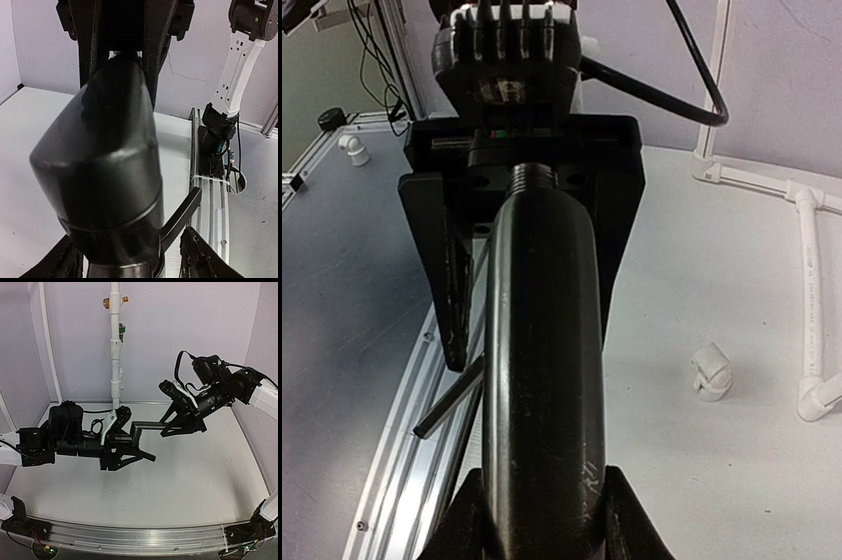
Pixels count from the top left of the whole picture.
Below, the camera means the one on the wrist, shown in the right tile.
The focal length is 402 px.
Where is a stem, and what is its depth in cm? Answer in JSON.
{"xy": [537, 350], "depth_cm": 8.4}
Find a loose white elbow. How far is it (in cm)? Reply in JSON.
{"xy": [710, 372], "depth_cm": 38.2}
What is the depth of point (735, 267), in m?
0.512
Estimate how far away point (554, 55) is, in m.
0.097
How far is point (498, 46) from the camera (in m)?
0.092
